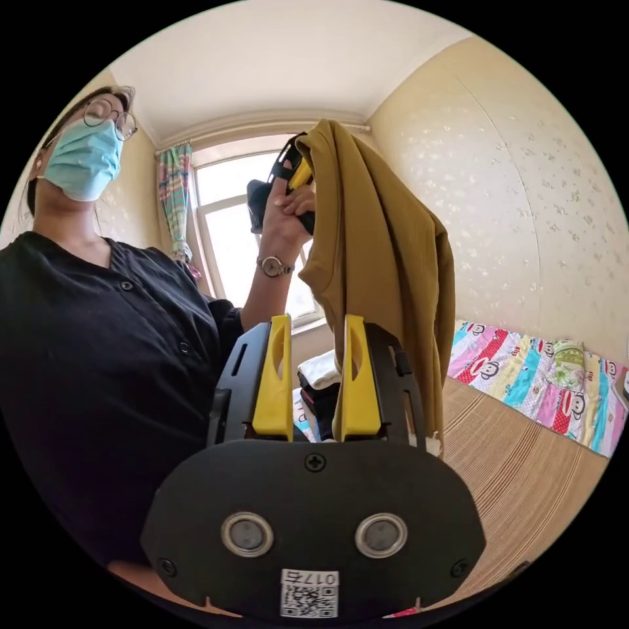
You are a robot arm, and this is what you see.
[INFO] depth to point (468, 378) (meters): 0.81
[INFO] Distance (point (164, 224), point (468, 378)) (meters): 2.42
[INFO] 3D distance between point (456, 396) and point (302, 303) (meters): 1.52
